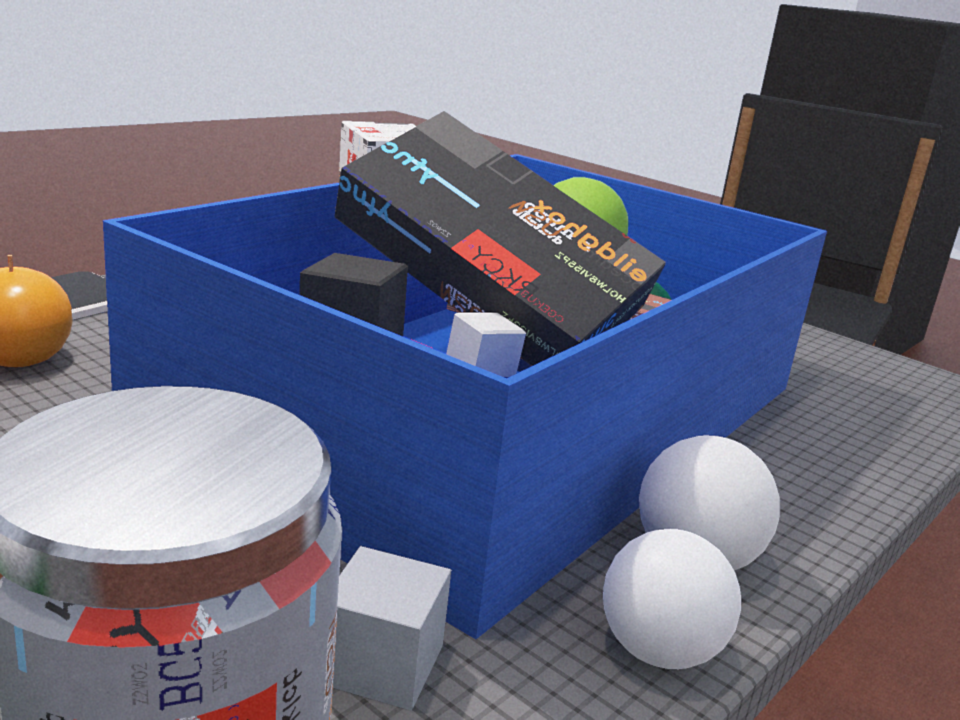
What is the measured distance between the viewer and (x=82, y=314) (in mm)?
667

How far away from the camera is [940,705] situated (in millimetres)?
1576

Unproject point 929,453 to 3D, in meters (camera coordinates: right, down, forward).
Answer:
(0.295, 0.061, 0.615)

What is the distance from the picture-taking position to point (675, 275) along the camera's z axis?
0.713m

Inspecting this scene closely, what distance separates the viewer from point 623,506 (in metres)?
0.493

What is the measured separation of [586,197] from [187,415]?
41.0cm

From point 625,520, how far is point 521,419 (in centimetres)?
15.7

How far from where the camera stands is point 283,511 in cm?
20.7

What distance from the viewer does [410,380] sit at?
0.383 meters

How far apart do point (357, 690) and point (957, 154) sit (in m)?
2.970

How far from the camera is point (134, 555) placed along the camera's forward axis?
18.9 cm

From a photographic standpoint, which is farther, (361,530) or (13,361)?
(13,361)

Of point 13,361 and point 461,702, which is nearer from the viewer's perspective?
point 461,702

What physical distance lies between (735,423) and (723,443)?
17.3 centimetres

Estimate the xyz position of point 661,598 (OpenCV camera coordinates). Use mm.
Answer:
(71, 94, 368)

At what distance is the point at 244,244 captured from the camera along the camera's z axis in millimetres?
564

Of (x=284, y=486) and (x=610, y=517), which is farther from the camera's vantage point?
(x=610, y=517)
